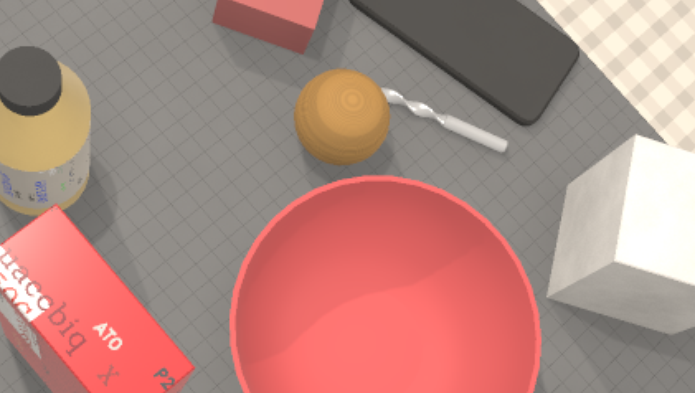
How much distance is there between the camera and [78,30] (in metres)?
0.683

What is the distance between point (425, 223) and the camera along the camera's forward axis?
0.659 m

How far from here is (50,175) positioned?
0.581 m

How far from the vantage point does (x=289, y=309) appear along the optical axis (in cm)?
65.3

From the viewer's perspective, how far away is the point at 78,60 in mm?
677

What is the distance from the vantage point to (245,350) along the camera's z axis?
0.611 metres

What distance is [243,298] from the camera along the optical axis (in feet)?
2.005

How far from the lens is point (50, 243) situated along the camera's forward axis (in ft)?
1.536

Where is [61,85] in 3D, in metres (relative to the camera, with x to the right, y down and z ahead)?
(-0.135, -0.053, 0.540)

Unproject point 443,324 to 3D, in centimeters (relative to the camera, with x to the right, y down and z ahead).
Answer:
(5.7, 7.6, 67.1)
